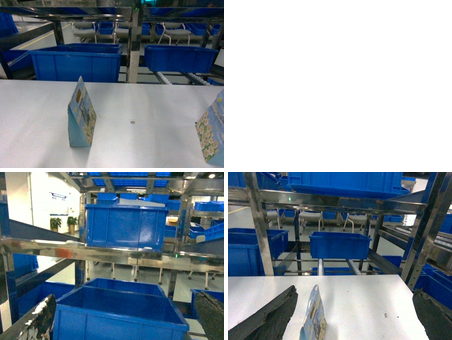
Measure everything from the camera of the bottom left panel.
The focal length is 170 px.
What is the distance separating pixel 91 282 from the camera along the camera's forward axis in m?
1.104

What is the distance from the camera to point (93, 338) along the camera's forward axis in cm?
56.5

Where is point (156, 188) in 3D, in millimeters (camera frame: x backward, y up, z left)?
(-986, 395, -257)

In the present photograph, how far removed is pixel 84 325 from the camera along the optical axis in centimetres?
56.5

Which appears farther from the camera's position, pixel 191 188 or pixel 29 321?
pixel 191 188

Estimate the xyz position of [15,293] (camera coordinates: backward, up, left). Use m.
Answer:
(-0.549, -0.124, 0.319)

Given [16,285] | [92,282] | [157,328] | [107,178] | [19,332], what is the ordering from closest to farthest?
[19,332]
[157,328]
[16,285]
[107,178]
[92,282]

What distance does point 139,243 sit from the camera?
0.703 m

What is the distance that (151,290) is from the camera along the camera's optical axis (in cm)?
116.0

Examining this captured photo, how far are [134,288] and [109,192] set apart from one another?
0.672 m

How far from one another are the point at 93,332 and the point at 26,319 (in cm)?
54.3

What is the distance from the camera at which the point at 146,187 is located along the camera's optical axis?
98.8 cm

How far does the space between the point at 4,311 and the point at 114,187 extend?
855mm

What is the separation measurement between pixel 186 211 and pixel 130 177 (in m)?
0.407

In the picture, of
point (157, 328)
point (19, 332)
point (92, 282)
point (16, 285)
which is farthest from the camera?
point (92, 282)

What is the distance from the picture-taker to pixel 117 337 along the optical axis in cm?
55.0

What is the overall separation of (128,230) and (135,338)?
0.414 m

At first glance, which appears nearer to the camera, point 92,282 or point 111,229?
point 111,229

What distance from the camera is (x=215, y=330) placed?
8.4 cm

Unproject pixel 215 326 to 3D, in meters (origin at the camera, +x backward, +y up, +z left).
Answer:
(-0.083, -0.036, -0.053)

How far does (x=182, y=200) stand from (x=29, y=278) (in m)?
0.934

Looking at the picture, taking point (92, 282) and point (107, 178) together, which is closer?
point (107, 178)

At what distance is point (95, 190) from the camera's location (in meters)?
1.078
